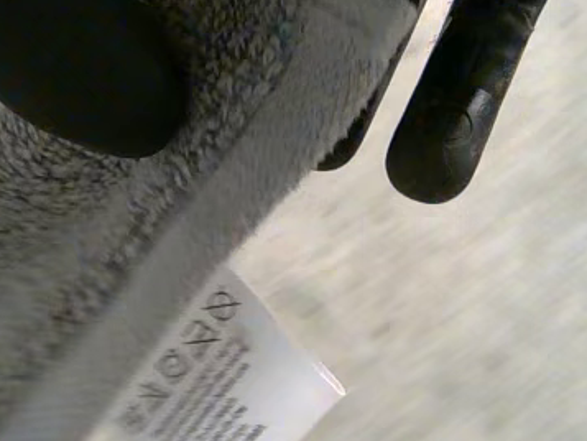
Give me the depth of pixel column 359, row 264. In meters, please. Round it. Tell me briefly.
Around 0.60 m.
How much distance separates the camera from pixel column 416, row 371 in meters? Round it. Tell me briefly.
0.58 m.
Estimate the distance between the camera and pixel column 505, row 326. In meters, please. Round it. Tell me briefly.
Estimated at 0.61 m.
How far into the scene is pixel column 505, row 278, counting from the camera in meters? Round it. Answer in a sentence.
Its depth is about 0.62 m.
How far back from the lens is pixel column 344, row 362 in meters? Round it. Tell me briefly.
0.57 m, roughly.
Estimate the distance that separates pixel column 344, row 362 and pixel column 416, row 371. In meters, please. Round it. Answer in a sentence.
It's about 0.06 m.
